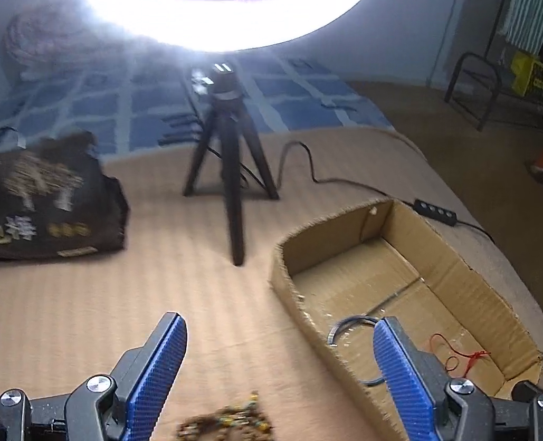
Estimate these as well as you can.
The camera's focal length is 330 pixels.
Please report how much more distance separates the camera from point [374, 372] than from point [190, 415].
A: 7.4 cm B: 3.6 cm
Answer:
B
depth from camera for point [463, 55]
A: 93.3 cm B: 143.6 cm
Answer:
B
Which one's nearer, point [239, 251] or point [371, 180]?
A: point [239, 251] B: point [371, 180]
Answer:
A
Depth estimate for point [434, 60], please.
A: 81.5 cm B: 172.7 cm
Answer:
B
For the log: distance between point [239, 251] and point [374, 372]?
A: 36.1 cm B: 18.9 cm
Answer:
B
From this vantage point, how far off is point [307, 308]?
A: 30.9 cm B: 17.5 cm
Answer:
A
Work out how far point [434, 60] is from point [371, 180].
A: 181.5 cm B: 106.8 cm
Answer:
A
